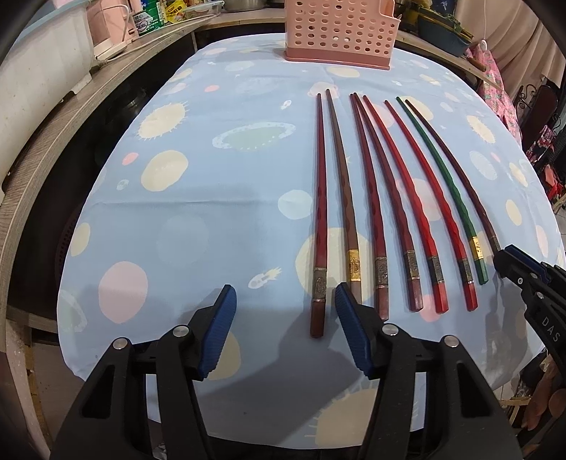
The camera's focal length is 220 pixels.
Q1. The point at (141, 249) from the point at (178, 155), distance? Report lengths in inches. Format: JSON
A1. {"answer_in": 3.6}

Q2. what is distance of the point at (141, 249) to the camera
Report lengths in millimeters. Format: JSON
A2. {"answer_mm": 136}

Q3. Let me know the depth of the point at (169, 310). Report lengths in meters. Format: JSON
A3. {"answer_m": 0.117}

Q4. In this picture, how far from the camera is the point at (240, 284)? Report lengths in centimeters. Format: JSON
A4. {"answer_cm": 12.6}

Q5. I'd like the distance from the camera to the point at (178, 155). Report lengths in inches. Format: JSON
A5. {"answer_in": 6.9}

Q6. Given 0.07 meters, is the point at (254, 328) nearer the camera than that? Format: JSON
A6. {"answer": false}

